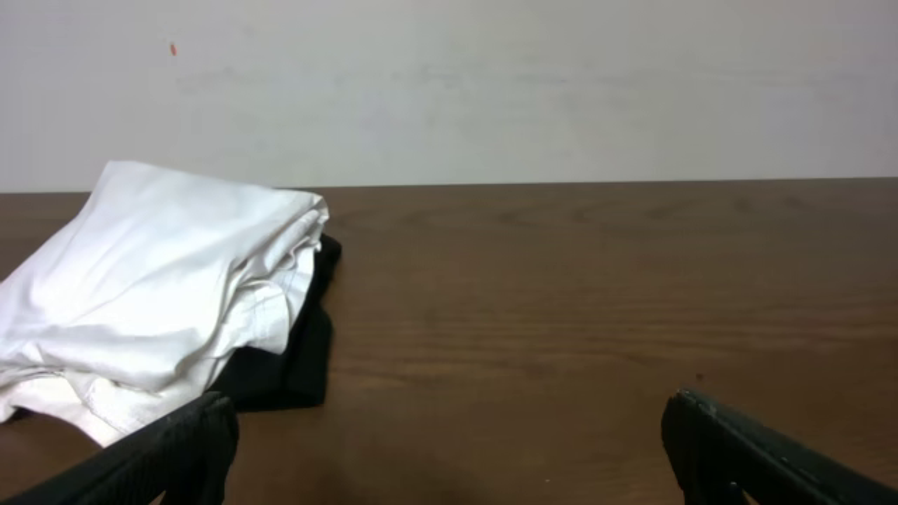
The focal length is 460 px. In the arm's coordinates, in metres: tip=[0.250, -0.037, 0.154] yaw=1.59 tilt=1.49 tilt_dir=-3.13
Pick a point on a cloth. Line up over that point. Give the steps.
Cloth: pixel (166, 281)
Spot straight below the gripper: below the image
Offset right in the image ≈ -0.175 m
Offset up in the image ≈ 0.174 m
Image right, in the arm's axes = (cos(yaw), sin(yaw)) = (cos(1.59), sin(1.59)) = (-0.019, 1.000)
Image up, in the arm's axes = (-sin(yaw), cos(yaw)) = (-1.000, -0.019)
Move = offset right × image right + offset up × image up = -0.175 × (-0.019, 1.000) + 0.174 × (-1.000, -0.019) = (-0.171, -0.178) m
Target = tip + move = (0.250, -0.037) + (-0.171, -0.178) = (0.079, -0.215) m
Length of the move = √((-0.171)² + (-0.178)²) = 0.247 m
Lined up to begin with (within 0.02 m)? 0.247 ≥ 0.02, so no
